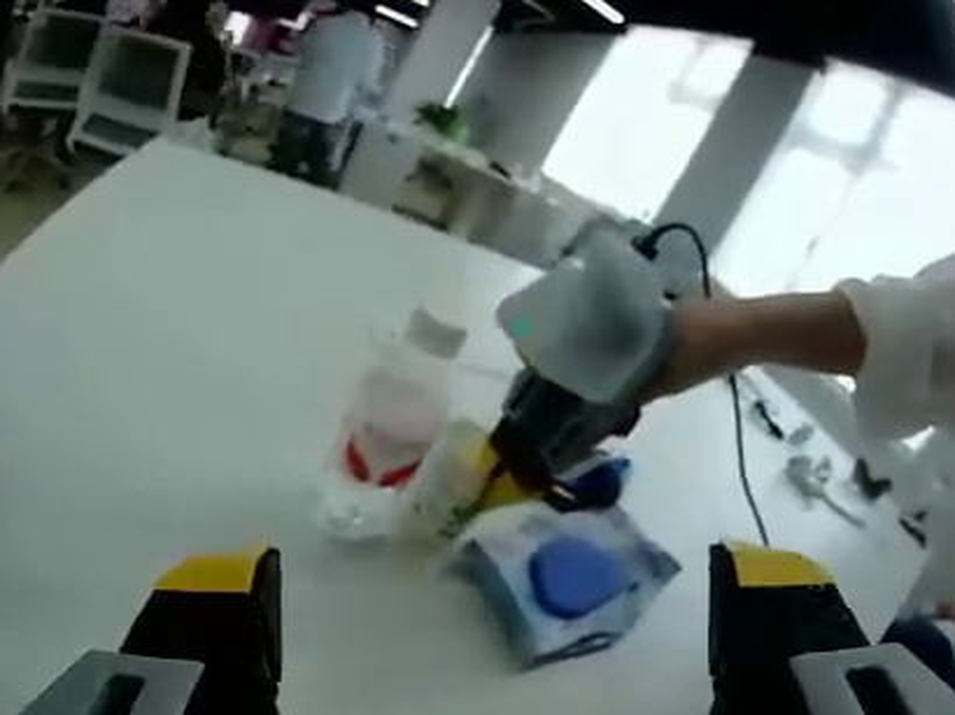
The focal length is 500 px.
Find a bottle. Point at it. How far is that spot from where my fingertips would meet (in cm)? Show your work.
Where the fingertips would meet: at (466, 535), depth ≈ 12.4 cm
Bottle: at (394, 420), depth ≈ 27.3 cm
Ahead = object depth − fingertip depth = 27.3 − 12.4 = 14.9 cm
Right of the fingertips ≈ -4.3 cm
Down from the fingertips ≈ -0.8 cm
Total distance = √(ahead² + right² + down²) = √(14.9² + (-4.3)² + (-0.8)²) = 15.5 cm
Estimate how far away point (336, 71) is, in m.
2.23
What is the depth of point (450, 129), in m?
3.42
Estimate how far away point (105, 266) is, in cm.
41.6
